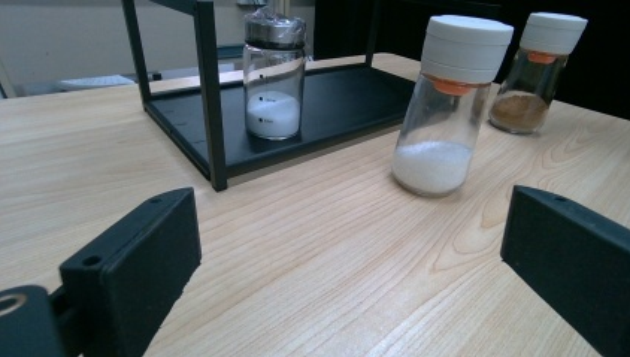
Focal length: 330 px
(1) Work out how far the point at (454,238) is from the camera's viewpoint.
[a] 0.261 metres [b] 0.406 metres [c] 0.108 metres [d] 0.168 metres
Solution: a
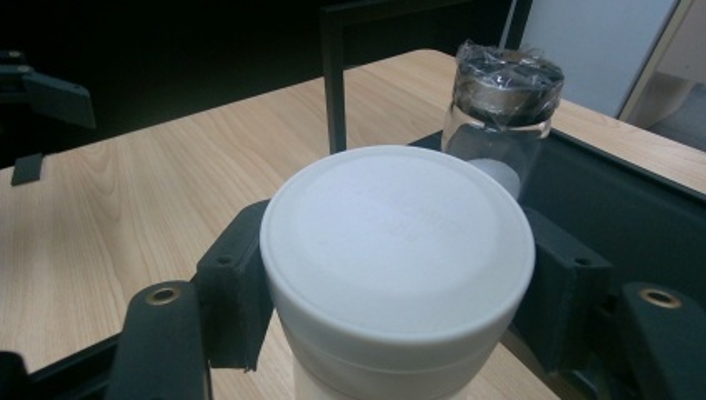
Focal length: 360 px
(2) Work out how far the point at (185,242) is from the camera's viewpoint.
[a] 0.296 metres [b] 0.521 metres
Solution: a
